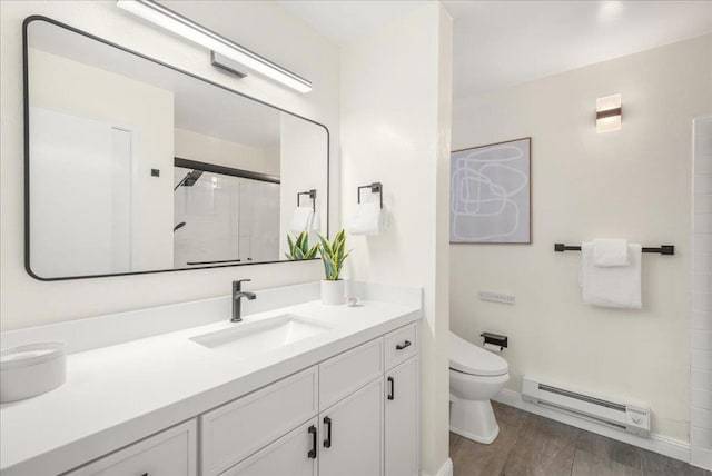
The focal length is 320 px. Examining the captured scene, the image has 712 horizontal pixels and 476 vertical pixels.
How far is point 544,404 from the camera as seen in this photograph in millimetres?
2273

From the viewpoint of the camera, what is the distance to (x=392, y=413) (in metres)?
1.42

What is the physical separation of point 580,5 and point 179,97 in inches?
77.0

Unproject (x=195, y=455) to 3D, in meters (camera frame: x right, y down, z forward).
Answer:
(-0.38, 0.51, 0.76)

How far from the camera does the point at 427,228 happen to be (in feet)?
5.33

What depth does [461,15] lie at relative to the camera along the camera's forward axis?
1699 mm

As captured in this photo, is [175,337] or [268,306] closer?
[175,337]

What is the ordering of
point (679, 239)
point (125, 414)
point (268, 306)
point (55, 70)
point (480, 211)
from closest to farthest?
point (125, 414) < point (55, 70) < point (268, 306) < point (679, 239) < point (480, 211)

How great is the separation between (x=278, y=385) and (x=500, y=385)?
1570mm

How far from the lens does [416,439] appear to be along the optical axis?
5.23ft

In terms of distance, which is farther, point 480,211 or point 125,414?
point 480,211

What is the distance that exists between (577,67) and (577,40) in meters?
0.34

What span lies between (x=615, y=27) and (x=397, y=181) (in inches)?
58.9

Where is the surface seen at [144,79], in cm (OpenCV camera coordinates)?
(-78, -58, 119)

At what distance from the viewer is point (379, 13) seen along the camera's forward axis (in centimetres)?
170

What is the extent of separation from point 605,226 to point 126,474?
8.53 feet

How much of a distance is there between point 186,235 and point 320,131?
964 mm

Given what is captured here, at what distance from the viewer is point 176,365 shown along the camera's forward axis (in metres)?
0.91

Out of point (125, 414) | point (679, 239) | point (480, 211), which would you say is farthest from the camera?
point (480, 211)

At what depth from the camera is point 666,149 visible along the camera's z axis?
6.27 ft

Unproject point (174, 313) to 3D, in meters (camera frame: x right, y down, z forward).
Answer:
(-0.69, 0.29, 1.23)

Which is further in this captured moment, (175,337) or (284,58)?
(284,58)

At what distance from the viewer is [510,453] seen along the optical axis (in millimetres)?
1912
